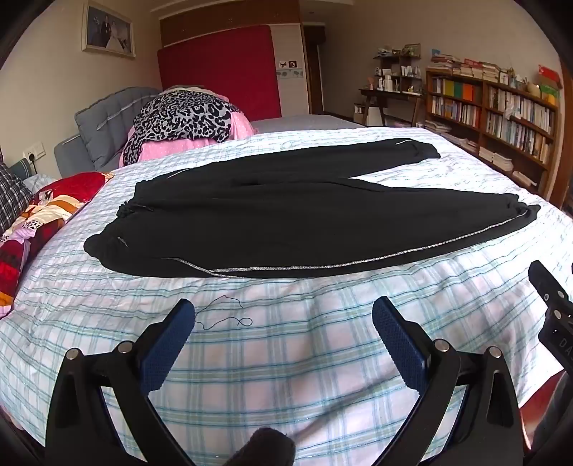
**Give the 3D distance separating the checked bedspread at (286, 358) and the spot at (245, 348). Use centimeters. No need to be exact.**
3 centimeters

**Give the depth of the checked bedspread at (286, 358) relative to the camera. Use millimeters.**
151 millimeters

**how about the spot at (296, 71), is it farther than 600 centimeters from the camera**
no

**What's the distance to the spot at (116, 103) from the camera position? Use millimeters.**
1100 millimeters

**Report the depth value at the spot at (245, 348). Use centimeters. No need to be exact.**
16 centimeters

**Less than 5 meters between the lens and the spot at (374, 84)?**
yes

